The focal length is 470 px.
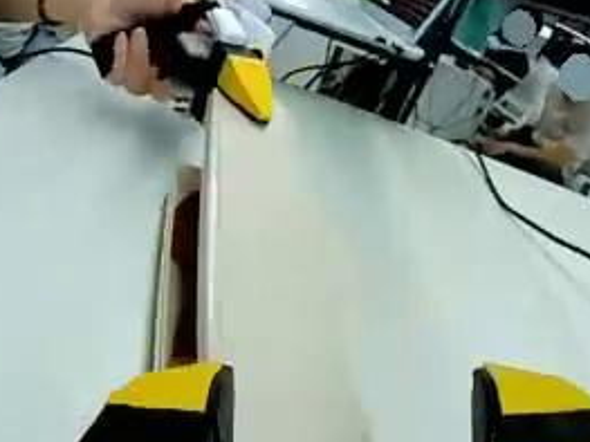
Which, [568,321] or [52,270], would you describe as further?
[568,321]

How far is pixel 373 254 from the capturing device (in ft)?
1.16

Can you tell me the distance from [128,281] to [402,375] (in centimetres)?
15.6

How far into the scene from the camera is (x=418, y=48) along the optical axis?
59.9cm

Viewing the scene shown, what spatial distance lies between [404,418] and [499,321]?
149 mm

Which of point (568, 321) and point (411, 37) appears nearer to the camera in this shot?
point (568, 321)

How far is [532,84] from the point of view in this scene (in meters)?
2.37

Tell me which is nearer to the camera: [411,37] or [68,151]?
[68,151]

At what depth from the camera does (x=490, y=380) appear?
0.331 ft

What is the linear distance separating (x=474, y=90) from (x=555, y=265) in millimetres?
1753

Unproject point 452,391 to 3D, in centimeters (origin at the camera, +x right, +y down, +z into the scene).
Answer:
(8.7, 10.2, 25.3)

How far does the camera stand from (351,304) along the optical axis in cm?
29.4

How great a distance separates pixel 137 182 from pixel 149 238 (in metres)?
0.06

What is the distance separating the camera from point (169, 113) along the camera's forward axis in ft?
1.41

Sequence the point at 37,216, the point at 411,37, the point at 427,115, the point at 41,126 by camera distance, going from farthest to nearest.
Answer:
the point at 427,115 → the point at 411,37 → the point at 41,126 → the point at 37,216

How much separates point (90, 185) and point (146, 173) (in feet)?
0.16

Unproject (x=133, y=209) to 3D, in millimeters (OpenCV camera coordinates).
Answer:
(-103, -5, 290)

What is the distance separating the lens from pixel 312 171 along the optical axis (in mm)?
443

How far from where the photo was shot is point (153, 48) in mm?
328

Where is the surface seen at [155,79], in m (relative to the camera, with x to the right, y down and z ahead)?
(-0.105, -0.101, 0.330)

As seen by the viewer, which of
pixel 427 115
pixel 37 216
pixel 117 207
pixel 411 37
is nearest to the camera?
pixel 37 216

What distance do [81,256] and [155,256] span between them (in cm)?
4.4

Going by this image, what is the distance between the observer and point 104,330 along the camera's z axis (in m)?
0.20
